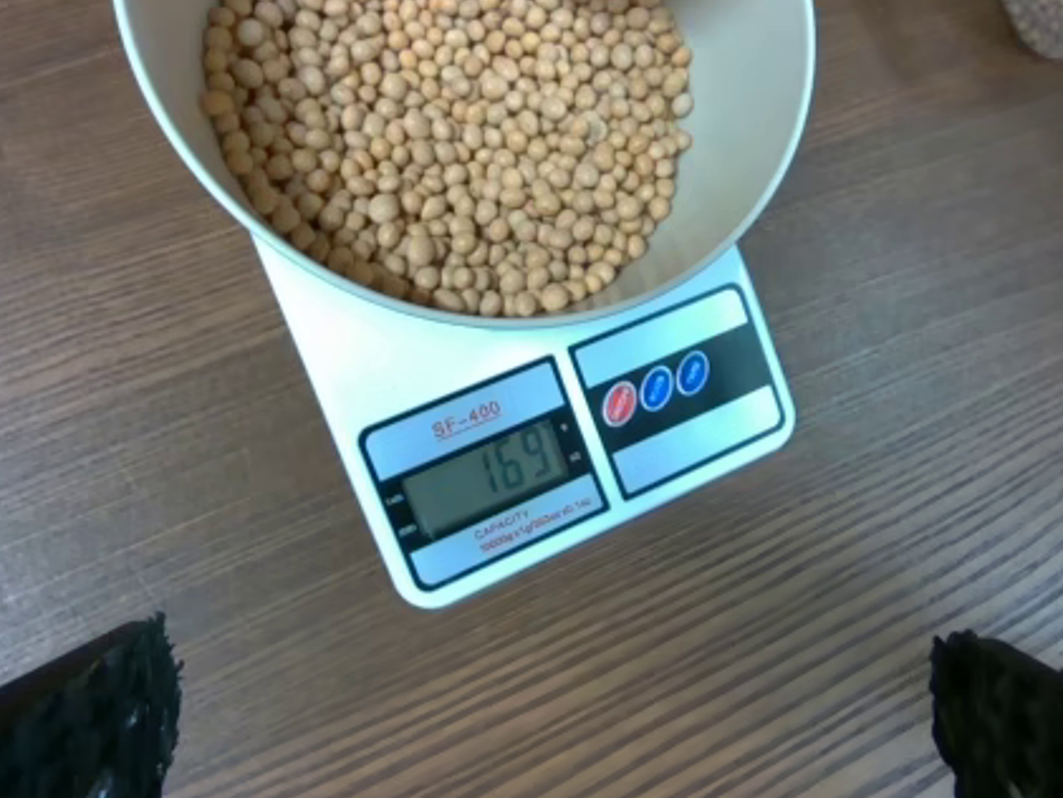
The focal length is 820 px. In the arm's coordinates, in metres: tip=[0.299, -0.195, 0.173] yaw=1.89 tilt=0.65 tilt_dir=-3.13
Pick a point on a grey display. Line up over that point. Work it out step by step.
Grey display: pixel (498, 470)
Going straight down, the gripper lands at: (450, 568)
Offset right in the picture: about 0.013 m
Offset up in the picture: about 0.030 m
Picture right, in the arm's axes = (cos(yaw), sin(yaw)) = (cos(1.89), sin(1.89)) = (-0.314, 0.949)
Picture up, in the arm's axes = (-sin(yaw), cos(yaw)) = (-0.949, -0.314)
Move = offset right * picture right + offset up * picture up = 0.013 * (-0.314, 0.949) + 0.030 * (-0.949, -0.314) = (-0.033, 0.003) m
Target = tip + move = (0.299, -0.195) + (-0.033, 0.003) = (0.266, -0.192) m
Length of the move = sqrt((-0.033)^2 + 0.003^2) = 0.033 m
Lined up to begin with (within 0.02 m)? 0.033 >= 0.02, so no
